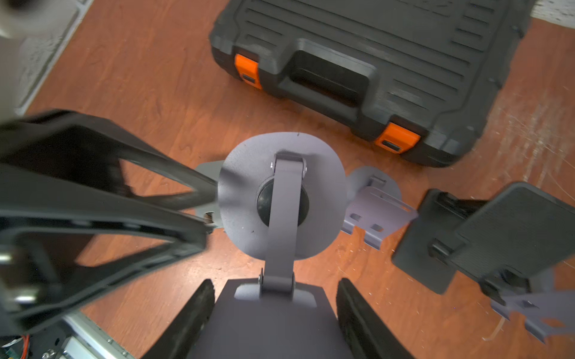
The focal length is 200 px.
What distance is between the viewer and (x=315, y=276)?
29.4 centimetres

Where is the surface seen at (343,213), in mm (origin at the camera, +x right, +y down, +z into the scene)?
(35, 20, 128)

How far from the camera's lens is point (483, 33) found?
0.241 m

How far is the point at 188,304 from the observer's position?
6.8 cm

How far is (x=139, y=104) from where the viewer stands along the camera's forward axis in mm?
356

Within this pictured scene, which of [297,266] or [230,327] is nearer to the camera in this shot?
[230,327]

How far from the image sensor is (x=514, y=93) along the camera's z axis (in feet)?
1.022

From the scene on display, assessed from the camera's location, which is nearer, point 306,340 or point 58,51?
point 306,340

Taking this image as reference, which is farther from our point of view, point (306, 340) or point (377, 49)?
point (377, 49)

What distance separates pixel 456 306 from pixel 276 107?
36.3 centimetres

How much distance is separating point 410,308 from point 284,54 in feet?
1.169

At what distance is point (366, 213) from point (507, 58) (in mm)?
222

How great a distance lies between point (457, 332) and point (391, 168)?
0.213 metres

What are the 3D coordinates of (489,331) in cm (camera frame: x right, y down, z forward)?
(25.7, 18.1, 27.5)

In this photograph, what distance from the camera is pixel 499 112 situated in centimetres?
30.8

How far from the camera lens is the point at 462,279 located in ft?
0.928

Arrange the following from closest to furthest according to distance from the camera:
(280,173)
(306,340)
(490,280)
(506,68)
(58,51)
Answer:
(306,340) → (280,173) → (490,280) → (506,68) → (58,51)

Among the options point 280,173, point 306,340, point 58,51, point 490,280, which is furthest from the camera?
point 58,51

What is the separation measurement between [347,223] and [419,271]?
0.374 ft

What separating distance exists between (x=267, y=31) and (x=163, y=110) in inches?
8.79

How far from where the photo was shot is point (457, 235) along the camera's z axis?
0.674 ft

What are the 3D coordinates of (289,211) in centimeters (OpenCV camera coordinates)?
(0.0, 1.4, 10.0)

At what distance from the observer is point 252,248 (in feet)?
0.428
